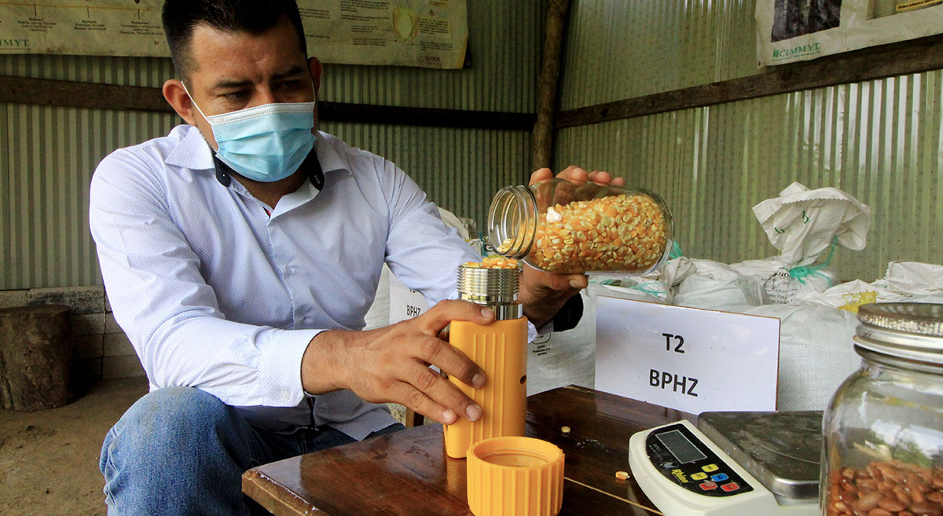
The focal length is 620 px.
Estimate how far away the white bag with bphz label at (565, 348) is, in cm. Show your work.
Edge pixels: (591, 287), (589, 388)
Physical size ≈ 31.0 cm
Apparent size = √((591 − 589)² + (388 − 287)²) = 101 px
Distance from the camera = focal length × physical size ÷ apparent size = 620 × 31.0 ÷ 101 = 190.3 cm
